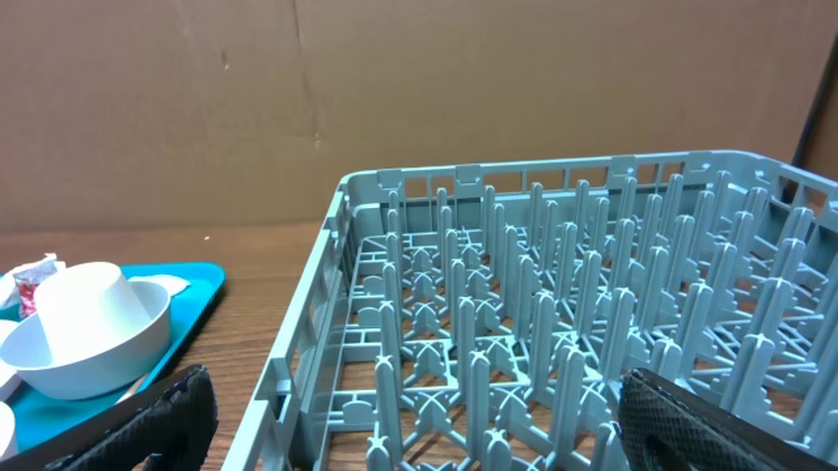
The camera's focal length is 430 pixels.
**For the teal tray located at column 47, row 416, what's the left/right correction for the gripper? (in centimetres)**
I'd say 28.5 centimeters left.

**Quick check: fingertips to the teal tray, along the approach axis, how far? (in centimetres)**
16.3 centimeters ahead.

